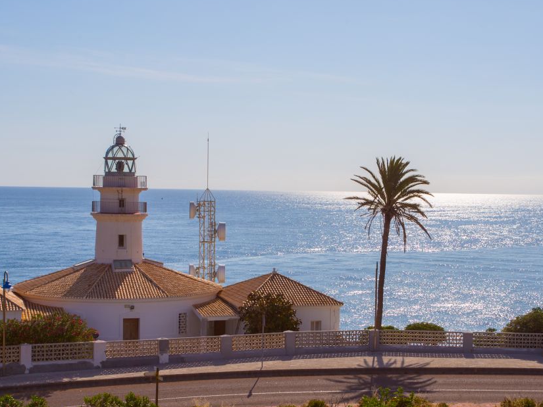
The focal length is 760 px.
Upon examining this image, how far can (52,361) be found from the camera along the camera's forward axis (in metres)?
27.7

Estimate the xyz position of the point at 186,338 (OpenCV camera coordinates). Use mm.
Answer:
(-3249, 5199, 29141)

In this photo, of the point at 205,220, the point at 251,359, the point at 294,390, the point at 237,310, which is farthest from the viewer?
the point at 205,220

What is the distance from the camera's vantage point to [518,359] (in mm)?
29529

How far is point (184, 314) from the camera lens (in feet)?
116

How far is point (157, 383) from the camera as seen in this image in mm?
19762

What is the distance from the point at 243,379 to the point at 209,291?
1069 cm

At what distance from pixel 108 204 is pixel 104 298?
6394mm

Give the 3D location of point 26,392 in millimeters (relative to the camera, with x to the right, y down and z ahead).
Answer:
(-7935, 6131, 24786)

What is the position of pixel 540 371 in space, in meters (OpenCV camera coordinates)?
(9.97, 6.23, 27.72)

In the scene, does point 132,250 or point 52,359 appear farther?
point 132,250

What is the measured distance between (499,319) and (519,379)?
4752 cm

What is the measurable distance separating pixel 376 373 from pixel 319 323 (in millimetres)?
8032

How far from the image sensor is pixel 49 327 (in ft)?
94.4

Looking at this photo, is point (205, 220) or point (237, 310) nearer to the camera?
point (237, 310)

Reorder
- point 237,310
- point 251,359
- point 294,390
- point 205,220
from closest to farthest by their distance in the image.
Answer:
point 294,390 → point 251,359 → point 237,310 → point 205,220

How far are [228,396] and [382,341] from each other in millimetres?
9915

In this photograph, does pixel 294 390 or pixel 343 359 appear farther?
pixel 343 359

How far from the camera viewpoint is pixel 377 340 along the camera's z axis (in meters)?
31.2

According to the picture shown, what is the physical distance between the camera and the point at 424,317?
73917mm

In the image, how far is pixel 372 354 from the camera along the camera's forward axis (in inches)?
1210

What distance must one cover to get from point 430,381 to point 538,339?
730 cm

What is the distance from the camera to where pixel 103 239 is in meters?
38.2
